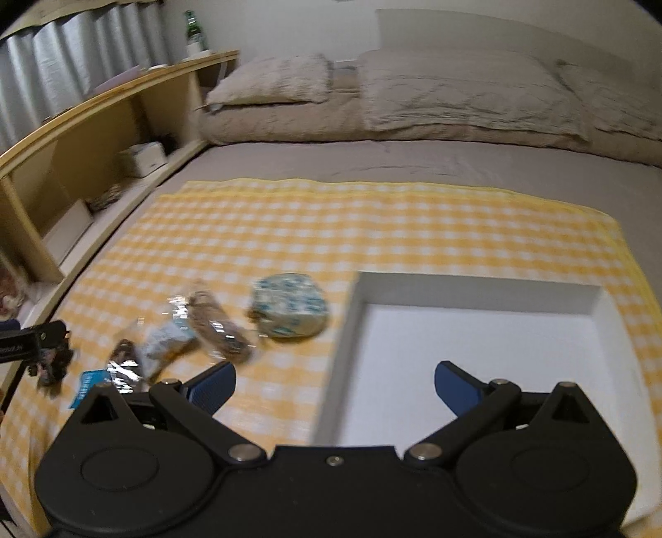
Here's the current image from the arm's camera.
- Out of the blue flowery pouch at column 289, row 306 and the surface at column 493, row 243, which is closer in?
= blue flowery pouch at column 289, row 306
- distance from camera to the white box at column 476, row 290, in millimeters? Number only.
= 329
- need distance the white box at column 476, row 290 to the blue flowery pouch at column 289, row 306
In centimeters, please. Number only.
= 21.5
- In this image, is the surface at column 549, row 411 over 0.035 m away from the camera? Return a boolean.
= True
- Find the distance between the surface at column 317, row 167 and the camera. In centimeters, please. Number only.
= 69.0
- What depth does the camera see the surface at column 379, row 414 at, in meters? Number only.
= 0.275
